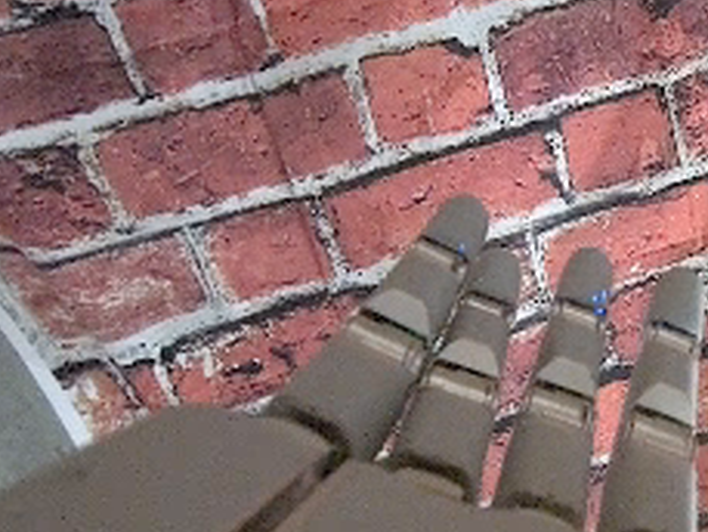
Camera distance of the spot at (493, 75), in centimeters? Depth: 52.0 cm.
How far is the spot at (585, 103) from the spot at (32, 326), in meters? They're about 0.378 m apart.
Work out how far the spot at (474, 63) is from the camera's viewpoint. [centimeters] Close to 51.8 cm.
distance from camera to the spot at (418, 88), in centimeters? 52.9 cm from the camera.
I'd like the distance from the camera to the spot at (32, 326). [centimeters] I'd estimate 47.3 cm.
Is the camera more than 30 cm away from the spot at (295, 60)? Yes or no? yes
